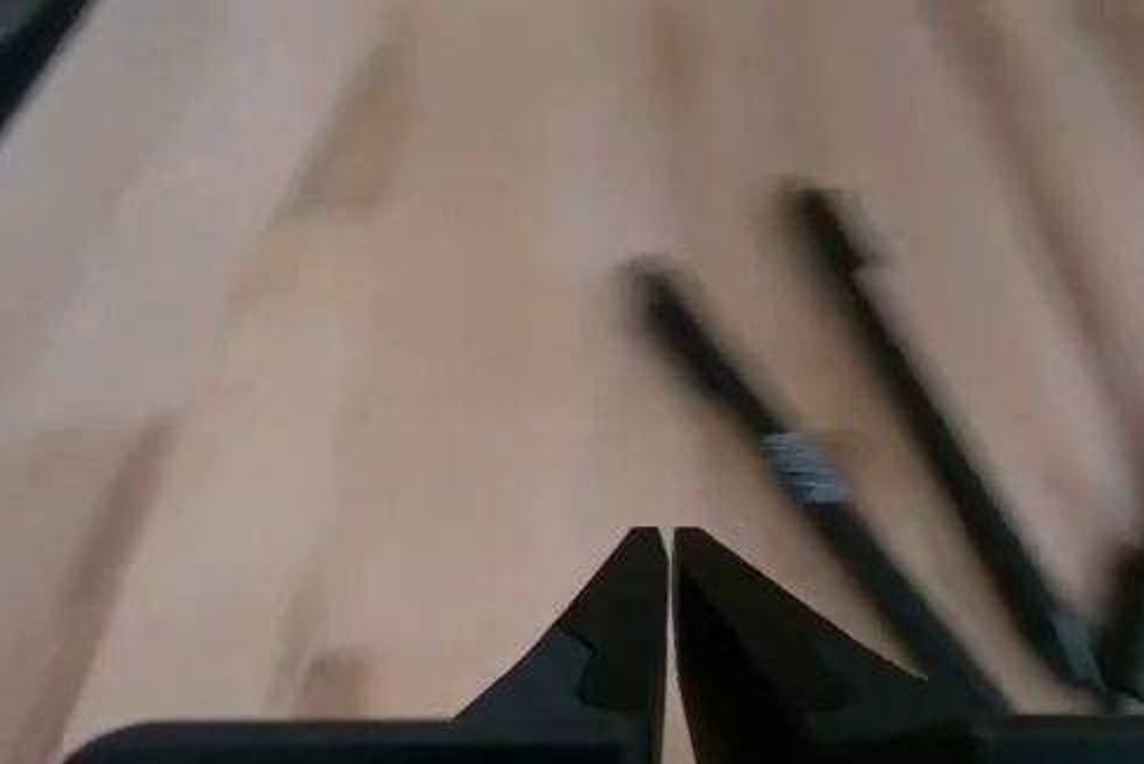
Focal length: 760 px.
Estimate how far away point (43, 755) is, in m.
0.141
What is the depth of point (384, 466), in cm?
17.4
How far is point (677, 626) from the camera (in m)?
0.091
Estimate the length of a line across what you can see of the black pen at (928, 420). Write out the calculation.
Real span ~ 14.2 cm
Endpoints: (791, 189), (1089, 690)
Span in pixels = sqrt((1089 - 791)**2 + (690 - 189)**2) = 583 px
